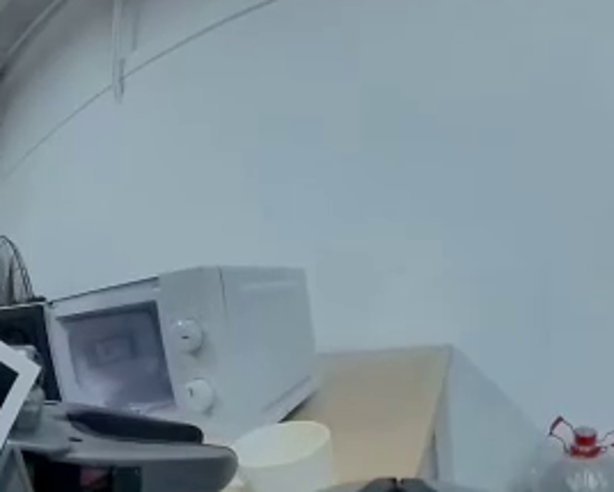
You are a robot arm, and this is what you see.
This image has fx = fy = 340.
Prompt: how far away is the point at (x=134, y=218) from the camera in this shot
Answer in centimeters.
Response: 156.7

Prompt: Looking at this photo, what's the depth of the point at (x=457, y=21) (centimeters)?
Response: 99.8

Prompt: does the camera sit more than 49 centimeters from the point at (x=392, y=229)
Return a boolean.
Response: True

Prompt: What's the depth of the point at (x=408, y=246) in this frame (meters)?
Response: 1.004

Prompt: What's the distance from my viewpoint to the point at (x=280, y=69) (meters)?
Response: 1.274

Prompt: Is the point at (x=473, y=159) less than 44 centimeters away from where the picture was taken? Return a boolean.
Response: False

